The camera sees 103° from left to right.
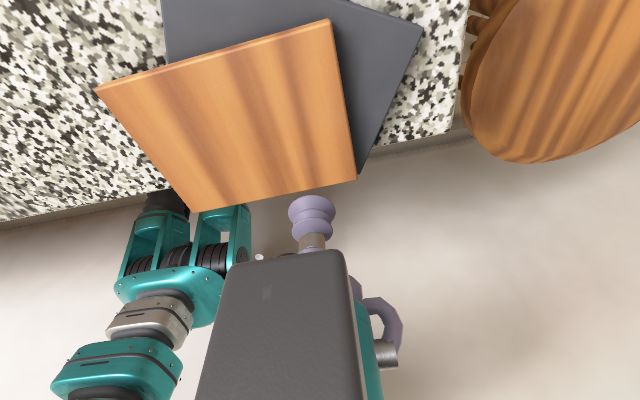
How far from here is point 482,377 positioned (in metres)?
0.56

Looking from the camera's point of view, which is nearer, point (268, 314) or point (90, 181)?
point (268, 314)

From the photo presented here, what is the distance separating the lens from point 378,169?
1146mm

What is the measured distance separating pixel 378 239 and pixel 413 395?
42.7cm

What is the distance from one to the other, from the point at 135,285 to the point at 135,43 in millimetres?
487

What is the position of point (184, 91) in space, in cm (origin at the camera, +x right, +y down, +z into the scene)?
(-9.0, -7.2, 17.1)

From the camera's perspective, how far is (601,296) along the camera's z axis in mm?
618

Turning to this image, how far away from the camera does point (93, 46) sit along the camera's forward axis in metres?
0.18

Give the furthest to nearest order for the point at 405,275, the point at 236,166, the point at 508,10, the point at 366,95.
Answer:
the point at 405,275, the point at 508,10, the point at 236,166, the point at 366,95

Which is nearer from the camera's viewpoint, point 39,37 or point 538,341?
point 39,37

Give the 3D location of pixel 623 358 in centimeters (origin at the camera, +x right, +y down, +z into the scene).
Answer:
(62.4, 32.6, 53.0)

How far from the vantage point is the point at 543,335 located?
1.923 ft

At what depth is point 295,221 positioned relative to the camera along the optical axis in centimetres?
12.7

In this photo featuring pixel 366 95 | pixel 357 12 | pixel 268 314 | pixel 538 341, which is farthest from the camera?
pixel 538 341

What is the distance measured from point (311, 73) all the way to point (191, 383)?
2.676ft

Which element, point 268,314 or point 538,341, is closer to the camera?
point 268,314

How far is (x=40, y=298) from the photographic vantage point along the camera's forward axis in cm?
100.1

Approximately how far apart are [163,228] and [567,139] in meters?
0.90

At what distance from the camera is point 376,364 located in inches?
3.02

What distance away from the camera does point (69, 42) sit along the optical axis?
0.571 ft

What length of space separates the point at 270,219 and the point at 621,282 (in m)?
1.04

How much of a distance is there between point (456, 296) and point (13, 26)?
0.85 meters

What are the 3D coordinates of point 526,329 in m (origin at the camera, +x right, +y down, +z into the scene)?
(0.481, 0.302, 0.601)
